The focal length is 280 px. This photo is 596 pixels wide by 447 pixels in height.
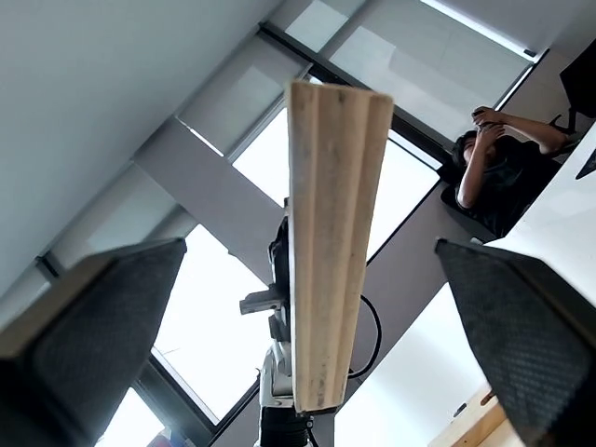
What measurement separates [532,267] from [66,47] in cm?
209.5

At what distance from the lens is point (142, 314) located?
0.071 m

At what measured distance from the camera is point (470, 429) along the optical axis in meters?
0.330

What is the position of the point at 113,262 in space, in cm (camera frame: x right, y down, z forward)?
(-4.2, 0.6, 6.3)

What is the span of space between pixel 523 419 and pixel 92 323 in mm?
94

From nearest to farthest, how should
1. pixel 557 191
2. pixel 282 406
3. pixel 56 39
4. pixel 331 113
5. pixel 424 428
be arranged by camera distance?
pixel 331 113 < pixel 282 406 < pixel 424 428 < pixel 557 191 < pixel 56 39

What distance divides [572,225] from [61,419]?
0.705 meters

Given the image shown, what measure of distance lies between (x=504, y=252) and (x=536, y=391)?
0.099ft

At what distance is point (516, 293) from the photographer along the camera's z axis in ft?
0.198

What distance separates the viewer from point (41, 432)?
50mm

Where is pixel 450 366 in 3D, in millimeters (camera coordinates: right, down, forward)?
(263, 231, 505)

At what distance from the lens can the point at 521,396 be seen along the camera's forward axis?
6.2 centimetres

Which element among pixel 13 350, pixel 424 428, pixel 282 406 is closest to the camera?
pixel 13 350

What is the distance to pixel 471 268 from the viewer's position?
2.99 inches

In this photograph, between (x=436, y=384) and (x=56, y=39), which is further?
(x=56, y=39)

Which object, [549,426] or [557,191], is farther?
[557,191]

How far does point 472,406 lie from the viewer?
14.05 inches

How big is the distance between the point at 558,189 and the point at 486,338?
85.6 centimetres

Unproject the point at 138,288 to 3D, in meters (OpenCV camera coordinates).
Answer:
(-0.040, 0.013, 0.069)

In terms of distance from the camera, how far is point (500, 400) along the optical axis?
70mm

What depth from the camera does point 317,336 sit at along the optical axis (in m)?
0.157

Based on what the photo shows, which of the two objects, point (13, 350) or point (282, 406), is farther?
point (282, 406)
